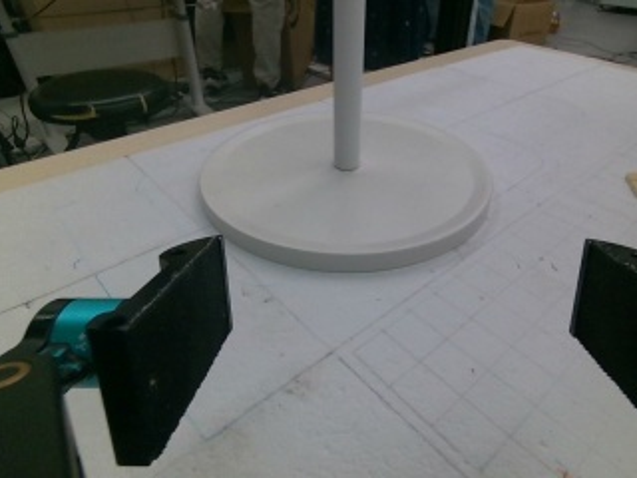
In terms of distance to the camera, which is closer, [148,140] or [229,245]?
[229,245]

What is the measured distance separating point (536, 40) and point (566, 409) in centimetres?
323.5

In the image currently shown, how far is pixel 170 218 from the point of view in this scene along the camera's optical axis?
0.950 feet

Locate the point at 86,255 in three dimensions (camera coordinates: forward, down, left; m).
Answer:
(0.261, 0.010, 0.133)

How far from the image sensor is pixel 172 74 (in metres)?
2.07

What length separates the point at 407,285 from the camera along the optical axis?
232 millimetres

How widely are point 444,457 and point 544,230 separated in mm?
172

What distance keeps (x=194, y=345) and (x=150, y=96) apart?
1.12 metres

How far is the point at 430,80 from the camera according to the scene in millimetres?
504

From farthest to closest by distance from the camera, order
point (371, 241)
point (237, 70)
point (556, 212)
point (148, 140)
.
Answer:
point (237, 70), point (148, 140), point (556, 212), point (371, 241)

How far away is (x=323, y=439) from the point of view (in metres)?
0.17

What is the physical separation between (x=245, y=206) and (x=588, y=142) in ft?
1.02

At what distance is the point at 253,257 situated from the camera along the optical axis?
0.25 metres

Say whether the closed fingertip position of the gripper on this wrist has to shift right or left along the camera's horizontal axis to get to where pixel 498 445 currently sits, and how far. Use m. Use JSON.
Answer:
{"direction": "right", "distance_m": 0.049}

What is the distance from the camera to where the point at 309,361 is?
0.20m

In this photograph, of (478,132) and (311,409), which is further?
(478,132)

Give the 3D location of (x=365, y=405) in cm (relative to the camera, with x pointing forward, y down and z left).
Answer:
(17.7, 6.9, -2.0)

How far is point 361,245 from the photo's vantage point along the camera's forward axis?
242mm

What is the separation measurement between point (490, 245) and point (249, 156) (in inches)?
7.33

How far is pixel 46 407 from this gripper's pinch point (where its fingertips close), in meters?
0.08

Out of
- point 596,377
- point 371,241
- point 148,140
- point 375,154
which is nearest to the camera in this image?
point 596,377

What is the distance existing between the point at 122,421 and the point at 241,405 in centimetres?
11.8

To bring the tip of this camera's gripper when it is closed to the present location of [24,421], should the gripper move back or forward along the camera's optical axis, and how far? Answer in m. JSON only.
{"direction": "back", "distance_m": 0.059}

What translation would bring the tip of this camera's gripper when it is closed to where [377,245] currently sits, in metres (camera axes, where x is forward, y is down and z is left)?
(0.130, -0.004, -0.013)

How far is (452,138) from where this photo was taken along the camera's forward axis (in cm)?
35.2

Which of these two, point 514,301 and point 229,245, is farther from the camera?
point 229,245

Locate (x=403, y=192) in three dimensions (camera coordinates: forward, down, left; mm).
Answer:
(288, -32, -58)
